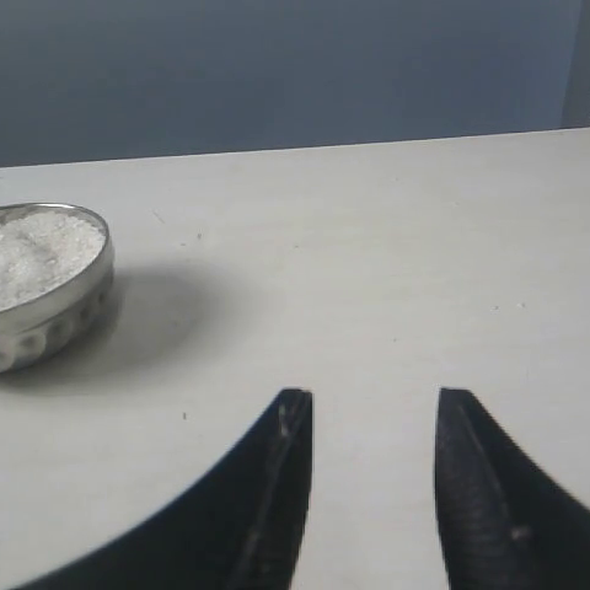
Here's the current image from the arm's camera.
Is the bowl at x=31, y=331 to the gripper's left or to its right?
That's left.
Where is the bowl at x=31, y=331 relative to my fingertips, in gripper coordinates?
Go 7.7 inches to the left, 3.3 inches down and 8.5 inches forward.
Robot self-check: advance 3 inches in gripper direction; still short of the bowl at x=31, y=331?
yes
